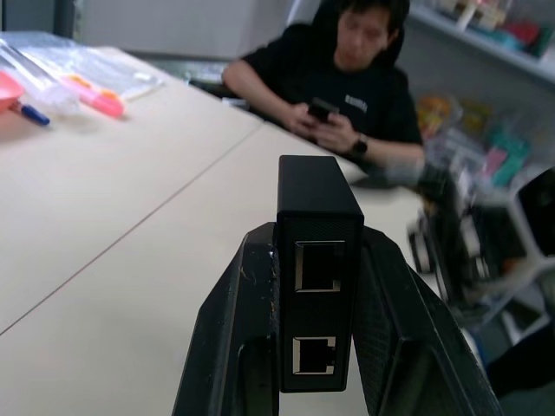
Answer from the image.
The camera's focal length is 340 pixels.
camera to the seated person at (x=346, y=79) distance pls
104.6 cm.
Please report the distance between the lens and pixel (x=289, y=28).
104.0 cm.
Which would the camera see as farther away: pixel (x=1, y=341) or pixel (x=357, y=300)?
Pixel (x=1, y=341).
Pixel (x=514, y=282) nearer to the lens than pixel (x=79, y=273)? Answer yes or no.
Yes.
What's the camera's distance to pixel (x=333, y=331)?
8.6 cm.
Say the depth of pixel (x=0, y=237).
26.8 cm.
Measure the seated person at (x=346, y=79) to pixel (x=0, y=237), straight line.
98.5 cm.
